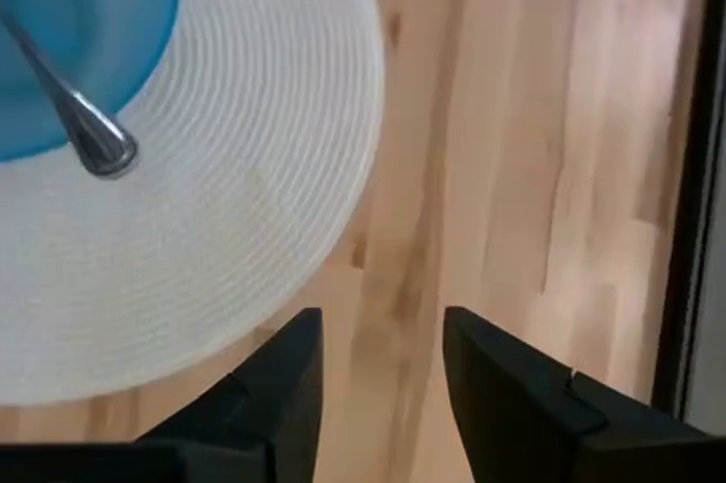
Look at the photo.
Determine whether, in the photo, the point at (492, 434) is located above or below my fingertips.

below

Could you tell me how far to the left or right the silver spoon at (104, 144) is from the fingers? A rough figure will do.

10 centimetres left

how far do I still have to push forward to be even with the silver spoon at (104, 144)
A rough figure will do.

10 centimetres

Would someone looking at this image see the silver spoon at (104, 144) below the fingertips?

no

